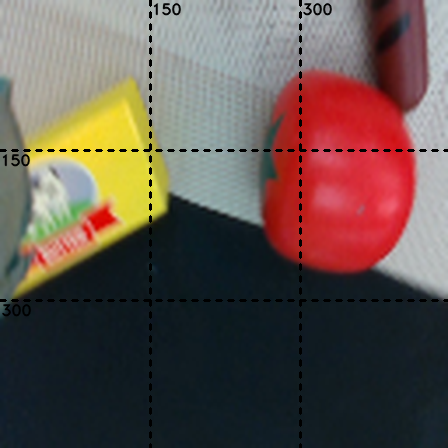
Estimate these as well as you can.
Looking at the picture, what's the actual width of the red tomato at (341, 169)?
0.051 metres
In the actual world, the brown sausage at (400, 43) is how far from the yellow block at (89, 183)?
0.122 metres
